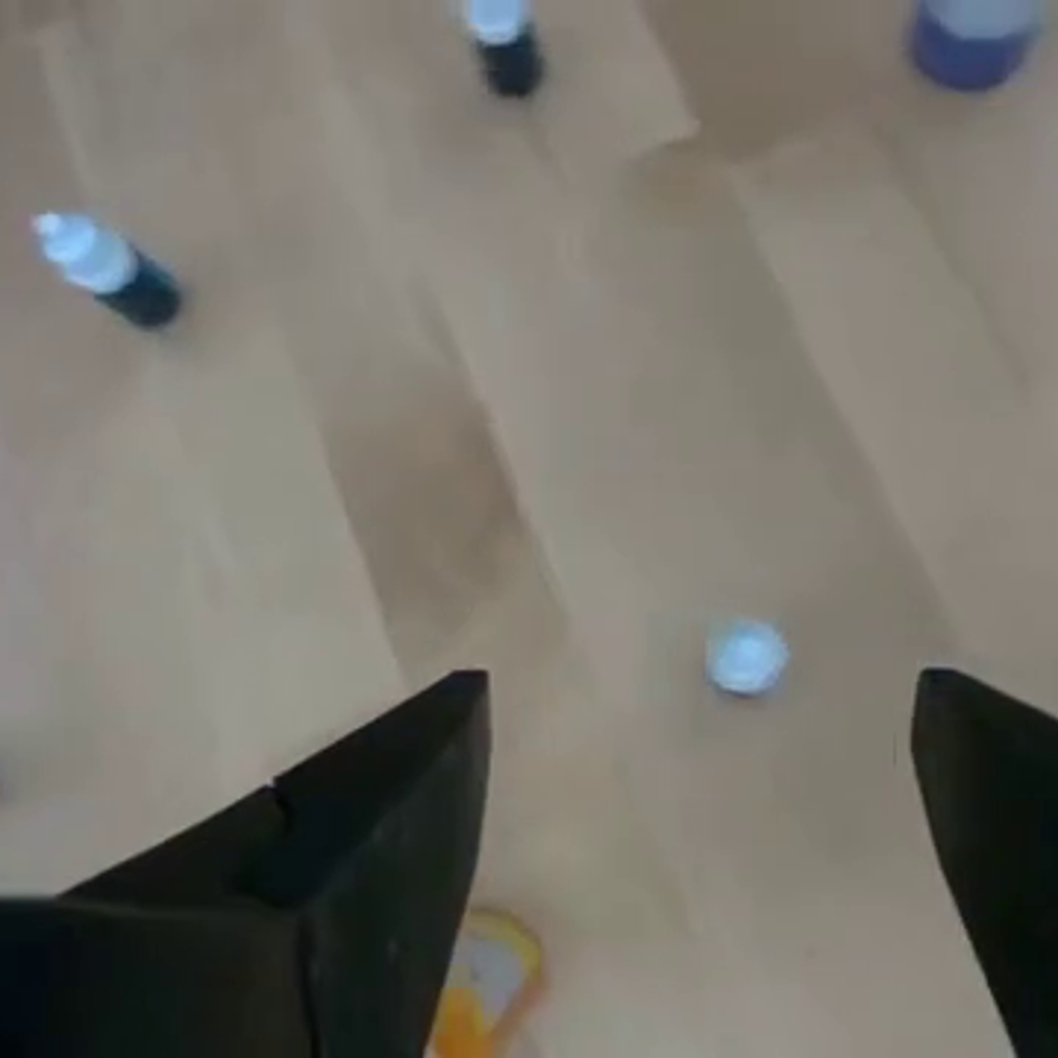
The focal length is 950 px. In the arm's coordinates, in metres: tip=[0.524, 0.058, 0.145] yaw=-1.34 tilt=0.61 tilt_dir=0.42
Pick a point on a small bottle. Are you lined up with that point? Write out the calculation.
Small bottle: at (98, 263)
Where the gripper would land if it went straight down: (734, 744)
Gap right in the picture ≈ -0.172 m
Gap up in the picture ≈ 0.133 m
Picture right, in the arm's axes = (cos(yaw), sin(yaw)) = (cos(-1.34), sin(-1.34)) = (0.229, -0.973)
Picture up, in the arm's axes = (-sin(yaw), cos(yaw)) = (0.973, 0.229)
Move = gap right × picture right + gap up × picture up = -0.172 × (0.229, -0.973) + 0.133 × (0.973, 0.229) = (0.090, 0.198) m
New position = tip + move = (0.524, 0.058) + (0.090, 0.198) = (0.614, 0.256) m
Distance to move = √(0.090² + 0.198²) = 0.217 m
Lined up (within 0.02 m)? 0.217 ≥ 0.02, so no
